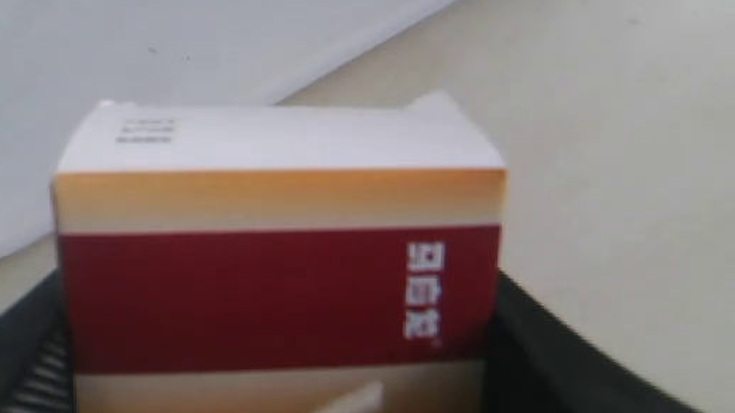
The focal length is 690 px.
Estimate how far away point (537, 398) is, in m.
0.080
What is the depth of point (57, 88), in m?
0.229
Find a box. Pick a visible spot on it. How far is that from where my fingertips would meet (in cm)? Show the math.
Where the fingertips would meet: at (291, 297), depth ≈ 12.0 cm
Box: at (277, 286), depth ≈ 9.0 cm
Ahead = object depth − fingertip depth = 9.0 − 12.0 = -3.0 cm
Right of the fingertips ≈ -0.2 cm
Down from the fingertips ≈ -0.9 cm
Straight-line distance = √(ahead² + right² + down²) = √((-3.0)² + (-0.2)² + (-0.9)²) = 3.1 cm
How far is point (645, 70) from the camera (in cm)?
25.0
